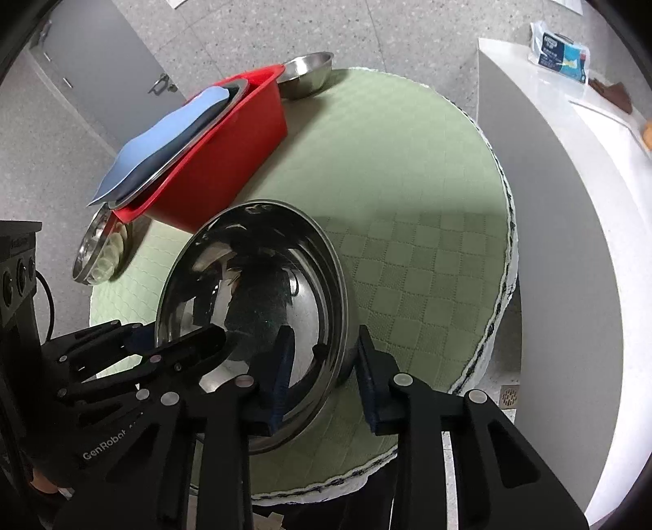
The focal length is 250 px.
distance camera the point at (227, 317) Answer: ~160 millimetres
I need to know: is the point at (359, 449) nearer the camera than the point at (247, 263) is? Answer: yep
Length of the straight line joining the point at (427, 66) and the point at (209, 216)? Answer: ~841 millimetres
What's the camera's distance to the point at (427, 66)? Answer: ~572 millimetres
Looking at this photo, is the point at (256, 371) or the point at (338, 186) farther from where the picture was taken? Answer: the point at (338, 186)
